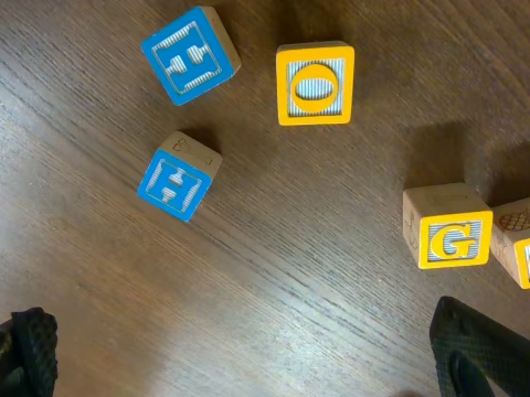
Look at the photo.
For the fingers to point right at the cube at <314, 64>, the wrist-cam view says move up.
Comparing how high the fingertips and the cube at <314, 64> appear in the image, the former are lower.
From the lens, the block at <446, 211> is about 6.5 inches away.
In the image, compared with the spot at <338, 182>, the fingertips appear lower.
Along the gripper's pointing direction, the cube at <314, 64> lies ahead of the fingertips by 3.1 inches.
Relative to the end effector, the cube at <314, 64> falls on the right.
